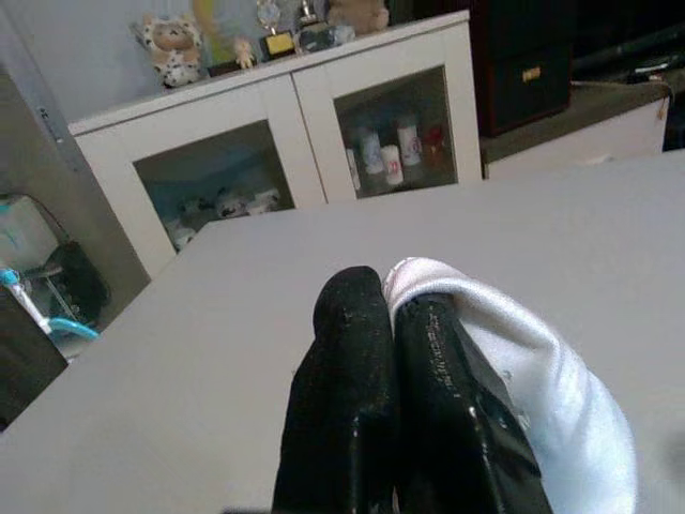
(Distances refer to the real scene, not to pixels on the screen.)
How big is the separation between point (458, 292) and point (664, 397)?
0.229 m

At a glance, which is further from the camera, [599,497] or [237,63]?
[237,63]

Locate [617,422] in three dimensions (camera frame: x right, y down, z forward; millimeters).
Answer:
(53, 32, 84)

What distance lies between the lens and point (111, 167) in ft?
2.409

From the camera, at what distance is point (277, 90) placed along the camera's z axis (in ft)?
2.561

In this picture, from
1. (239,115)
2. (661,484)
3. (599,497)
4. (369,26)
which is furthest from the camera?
(369,26)

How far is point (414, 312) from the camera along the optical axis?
0.254 feet

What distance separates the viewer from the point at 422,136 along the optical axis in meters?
0.989

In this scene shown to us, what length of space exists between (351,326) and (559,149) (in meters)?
1.153

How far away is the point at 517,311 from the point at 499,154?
3.309 feet

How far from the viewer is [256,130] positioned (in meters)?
0.804

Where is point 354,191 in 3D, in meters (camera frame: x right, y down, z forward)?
(0.020, -0.140, 0.919)

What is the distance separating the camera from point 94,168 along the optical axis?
2.368 ft

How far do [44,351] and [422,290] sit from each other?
120.8cm

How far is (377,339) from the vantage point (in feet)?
0.226

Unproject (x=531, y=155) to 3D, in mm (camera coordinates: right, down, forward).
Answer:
(447, -244, 1038)

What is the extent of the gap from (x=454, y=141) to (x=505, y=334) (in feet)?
3.002

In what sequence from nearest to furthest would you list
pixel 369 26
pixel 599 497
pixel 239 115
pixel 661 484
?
pixel 599 497
pixel 661 484
pixel 239 115
pixel 369 26

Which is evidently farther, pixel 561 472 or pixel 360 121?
pixel 360 121

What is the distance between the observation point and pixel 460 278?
8.5cm

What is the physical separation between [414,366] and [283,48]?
1.066 metres

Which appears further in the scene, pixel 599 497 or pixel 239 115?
pixel 239 115

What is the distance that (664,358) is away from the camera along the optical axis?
0.852 feet
